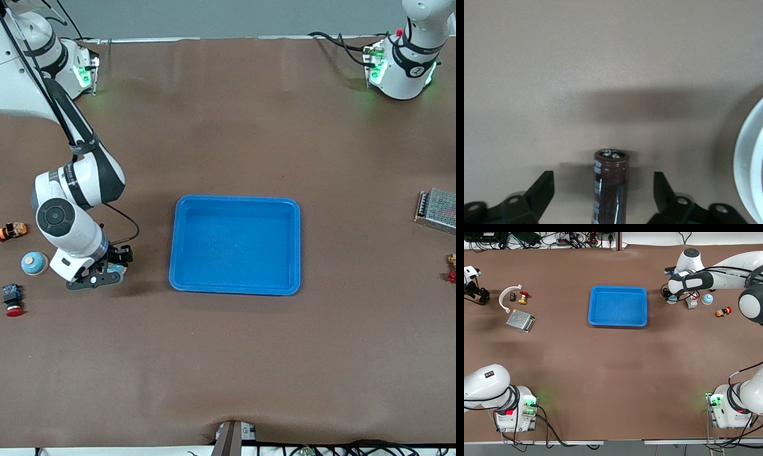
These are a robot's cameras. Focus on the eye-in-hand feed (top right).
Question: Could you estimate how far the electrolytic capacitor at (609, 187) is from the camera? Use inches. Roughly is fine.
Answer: 6 in

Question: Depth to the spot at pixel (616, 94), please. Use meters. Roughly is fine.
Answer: 0.16 m

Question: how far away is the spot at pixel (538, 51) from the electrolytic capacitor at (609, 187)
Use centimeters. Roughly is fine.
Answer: 13 cm

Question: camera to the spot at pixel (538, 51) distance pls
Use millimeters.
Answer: 161 mm

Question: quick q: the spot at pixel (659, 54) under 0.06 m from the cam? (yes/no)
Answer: No

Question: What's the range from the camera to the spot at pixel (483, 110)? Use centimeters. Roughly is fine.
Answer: 17 cm

